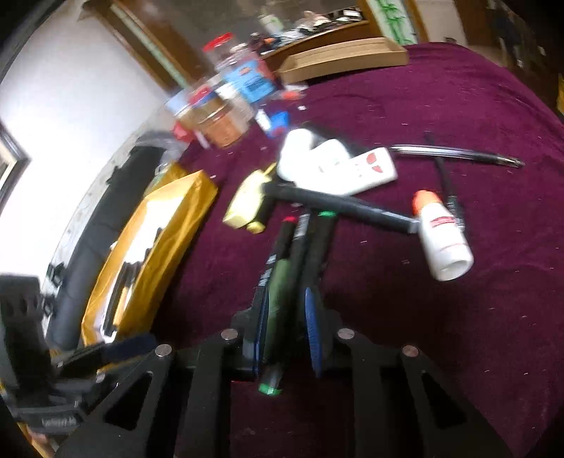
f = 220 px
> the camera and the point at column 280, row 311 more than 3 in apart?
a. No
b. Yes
b
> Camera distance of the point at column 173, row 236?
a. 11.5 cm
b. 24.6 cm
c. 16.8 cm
b
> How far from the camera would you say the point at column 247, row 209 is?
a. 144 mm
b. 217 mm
b
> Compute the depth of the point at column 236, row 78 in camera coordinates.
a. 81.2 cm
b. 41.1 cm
b
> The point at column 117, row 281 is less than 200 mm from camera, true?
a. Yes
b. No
b
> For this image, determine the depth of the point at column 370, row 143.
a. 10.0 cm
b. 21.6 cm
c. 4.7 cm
b
